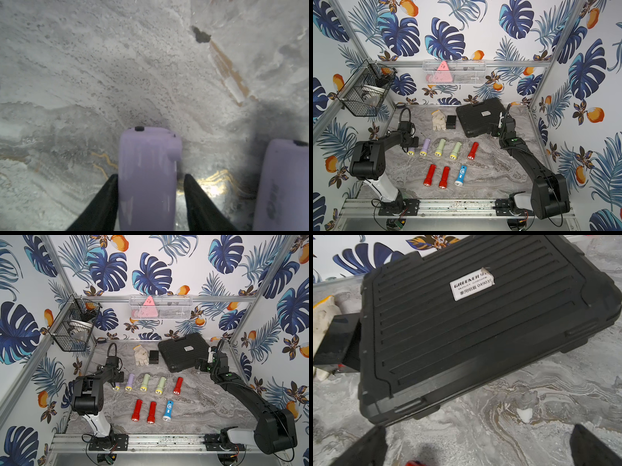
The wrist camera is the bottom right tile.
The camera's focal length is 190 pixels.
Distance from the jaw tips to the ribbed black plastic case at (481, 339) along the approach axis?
Around 149 millimetres.
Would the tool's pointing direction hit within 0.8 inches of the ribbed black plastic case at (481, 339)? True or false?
False.
